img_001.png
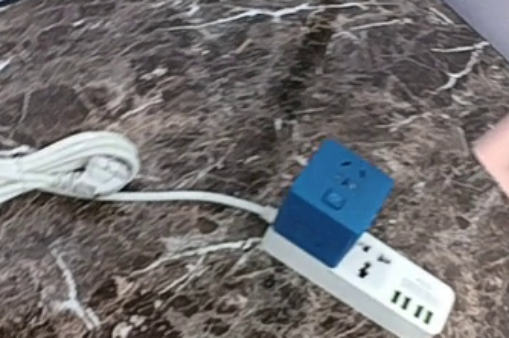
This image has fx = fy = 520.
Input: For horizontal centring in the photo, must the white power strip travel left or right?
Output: left
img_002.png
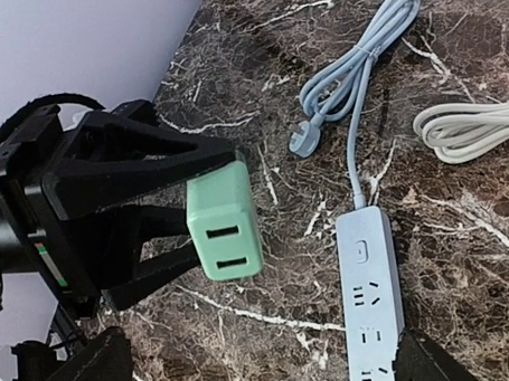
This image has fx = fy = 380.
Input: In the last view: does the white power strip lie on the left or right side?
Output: right
